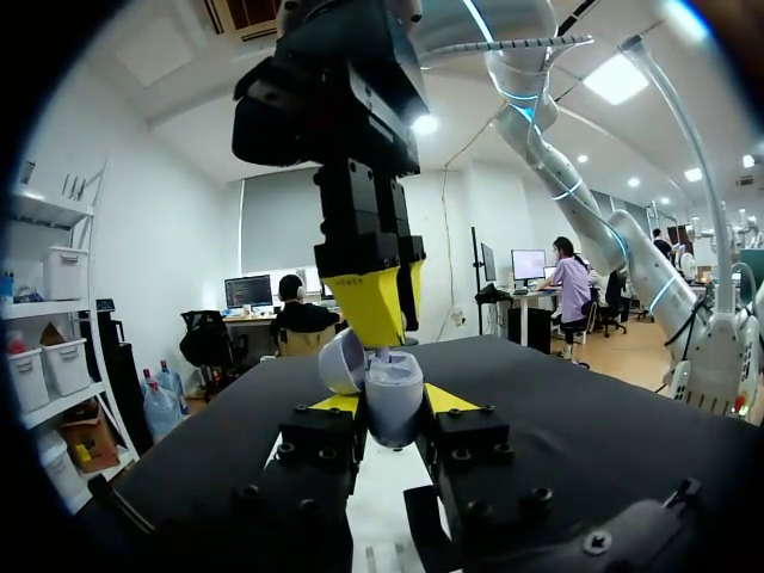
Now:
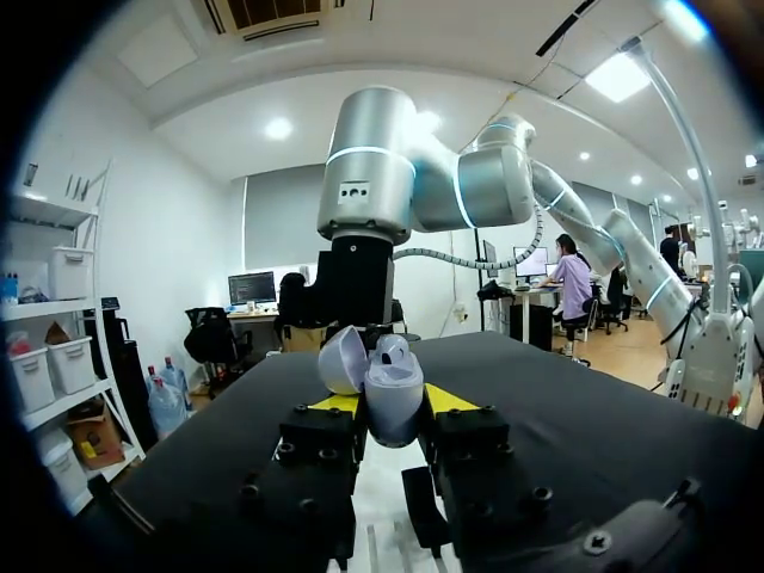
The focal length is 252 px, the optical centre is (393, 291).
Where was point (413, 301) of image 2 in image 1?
hidden
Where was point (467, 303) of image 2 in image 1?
[465, 307]
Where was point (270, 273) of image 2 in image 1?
[266, 277]
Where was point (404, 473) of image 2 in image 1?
[405, 492]
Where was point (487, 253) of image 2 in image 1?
[485, 256]
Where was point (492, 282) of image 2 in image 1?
[490, 285]
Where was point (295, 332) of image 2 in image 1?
[291, 336]
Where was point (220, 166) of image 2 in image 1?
[217, 168]
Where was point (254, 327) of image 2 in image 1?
[251, 331]
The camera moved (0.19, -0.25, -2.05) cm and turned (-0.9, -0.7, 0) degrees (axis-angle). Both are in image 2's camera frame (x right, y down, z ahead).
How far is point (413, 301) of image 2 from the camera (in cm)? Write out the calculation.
Match in image 1: hidden, so can't triangulate
Depth by eye ≈ 299.9 cm
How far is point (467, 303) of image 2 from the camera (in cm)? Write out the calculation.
Match in image 1: (465, 307)
Lens distortion: small
With the camera's turn undone = (465, 307) rotated by (0.9, 0.7, 0) degrees = (468, 303)
Shift in x = 468 − 467 = 1 px, too small to triangulate
Depth by eye ≈ 306.0 cm
